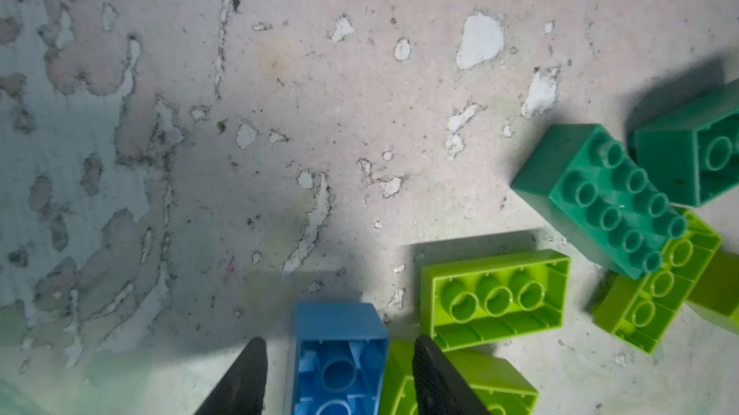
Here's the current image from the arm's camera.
If a tool must reach the lime lego seen at column 489, row 370 from the side not facing the upside-down light blue lego seen at column 338, row 357, is that left or right, from the camera's view?
1: right
2: left

1

Would a person facing the camera see the lime lego seen at column 489, row 370 to the left of the upside-down light blue lego seen at column 338, row 357?
1: yes
2: no

1

